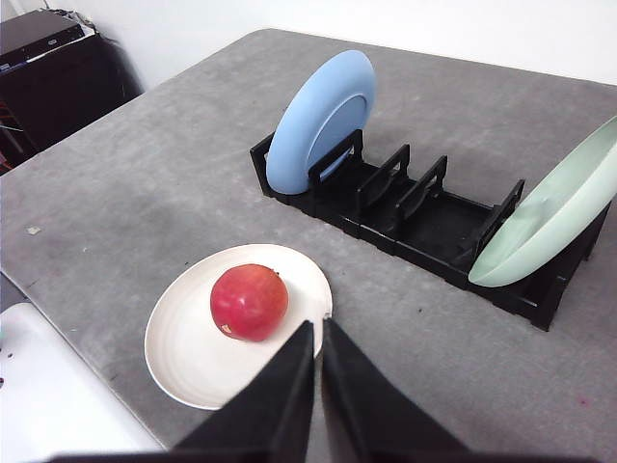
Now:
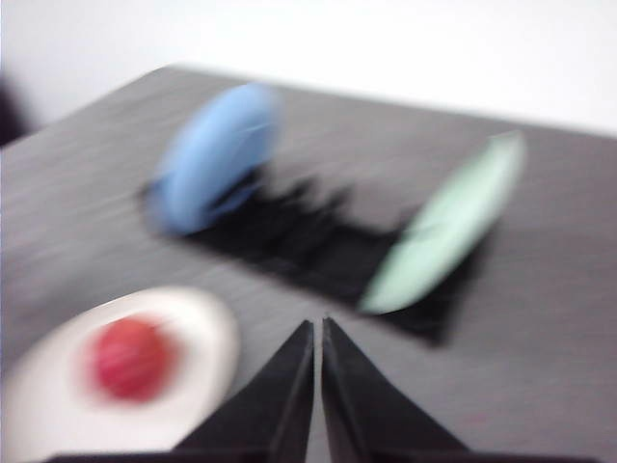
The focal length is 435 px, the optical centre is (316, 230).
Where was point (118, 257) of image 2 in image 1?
[225, 212]
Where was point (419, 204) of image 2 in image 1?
[527, 179]
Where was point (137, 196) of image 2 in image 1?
[241, 155]
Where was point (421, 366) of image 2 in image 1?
[520, 343]
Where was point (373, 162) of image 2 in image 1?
[476, 131]
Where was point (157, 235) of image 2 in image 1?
[260, 194]
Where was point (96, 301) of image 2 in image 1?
[208, 251]
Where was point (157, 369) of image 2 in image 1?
[266, 318]
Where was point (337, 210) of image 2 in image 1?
[438, 180]
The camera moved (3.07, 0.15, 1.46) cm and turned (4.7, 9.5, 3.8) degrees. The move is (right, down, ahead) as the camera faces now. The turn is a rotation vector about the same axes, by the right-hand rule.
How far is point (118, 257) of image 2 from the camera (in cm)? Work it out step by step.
Same point in image 1: (225, 212)
Lens distortion: small
Without the rotation = (225, 212) rotated by (-4.7, -9.5, -3.8) degrees = (146, 257)
Shift in x = 146 - 118 = 28 px
Pixels from centre = 146 - 316 = -170 px
Depth = (focal length * move right - pixels from centre * move ahead) / shift = (435 * 3.07 - (-170) * 1.46) / 28 = (1335.45 - (-248.2)) / 28 = 1583.65 / 28 = 56.6 cm
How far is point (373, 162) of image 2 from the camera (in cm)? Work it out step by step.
Same point in image 1: (476, 131)
Lens distortion: small
Without the rotation = (476, 131) rotated by (-4.7, -9.5, -3.8) degrees = (391, 164)
Shift in x = 391 - 373 = 18 px
Pixels from centre = 391 - 316 = 75 px
Depth = (focal length * move right - pixels from centre * move ahead) / shift = (435 * 3.07 - 75 * 1.46) / 18 = (1335.45 - 109.5) / 18 = 1225.95 / 18 = 68.1 cm
